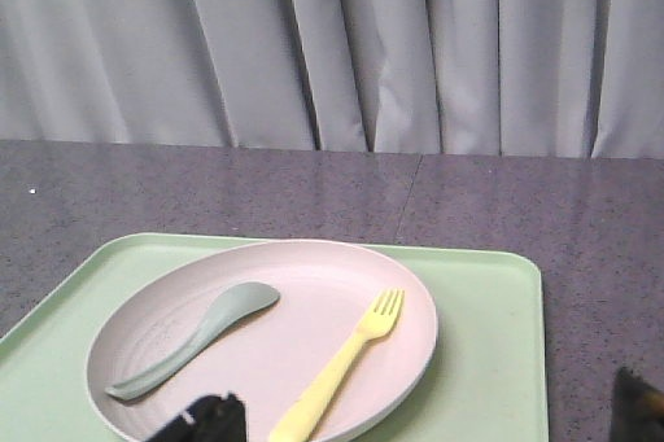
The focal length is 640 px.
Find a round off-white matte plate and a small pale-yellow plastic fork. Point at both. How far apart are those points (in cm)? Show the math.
Round off-white matte plate: at (266, 359), depth ≈ 43.9 cm
Small pale-yellow plastic fork: at (304, 415), depth ≈ 38.3 cm
Gap in the image plane ≈ 4.3 cm
Depth gap = 43.9 − 38.3 = 5.6 cm
Total distance = √(gap in the image plane² + depth gap²) = √(4.3² + 5.6²) = 7.1 cm
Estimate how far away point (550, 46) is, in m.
0.688
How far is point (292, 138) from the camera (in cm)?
78.0
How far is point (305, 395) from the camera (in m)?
0.397
